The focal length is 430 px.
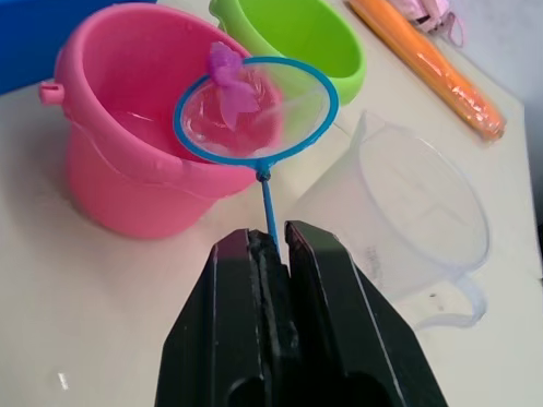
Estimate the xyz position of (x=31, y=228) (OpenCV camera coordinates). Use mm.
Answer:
(-129, 13, 221)

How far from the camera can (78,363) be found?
0.650ft

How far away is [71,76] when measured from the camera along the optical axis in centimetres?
17.9

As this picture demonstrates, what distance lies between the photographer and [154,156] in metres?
0.178

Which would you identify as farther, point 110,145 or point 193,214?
point 193,214

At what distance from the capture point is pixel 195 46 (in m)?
0.244

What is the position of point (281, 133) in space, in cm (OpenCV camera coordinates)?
(0.4, -3.2, 19.6)

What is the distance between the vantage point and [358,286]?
68 mm

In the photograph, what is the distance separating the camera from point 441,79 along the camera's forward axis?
59.5 cm

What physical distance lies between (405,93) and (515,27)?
0.277 metres

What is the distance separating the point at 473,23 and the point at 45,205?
70.5cm

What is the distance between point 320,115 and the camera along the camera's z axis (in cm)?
18.9

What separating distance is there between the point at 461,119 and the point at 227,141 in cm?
50.3

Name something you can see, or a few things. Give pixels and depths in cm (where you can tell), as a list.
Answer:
- pink fish (231,87): 20.6 cm
- net (256,107)
- pink bucket (131,110): 26.9 cm

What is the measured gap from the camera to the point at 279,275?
74 millimetres

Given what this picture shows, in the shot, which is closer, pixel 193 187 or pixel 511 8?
pixel 193 187

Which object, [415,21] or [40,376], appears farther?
[415,21]

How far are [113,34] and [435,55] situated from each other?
506 millimetres
